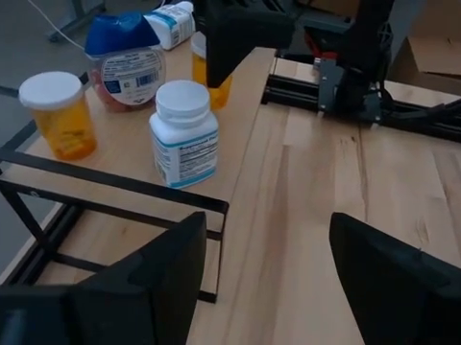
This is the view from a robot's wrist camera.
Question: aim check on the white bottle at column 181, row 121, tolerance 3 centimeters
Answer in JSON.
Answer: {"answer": false}

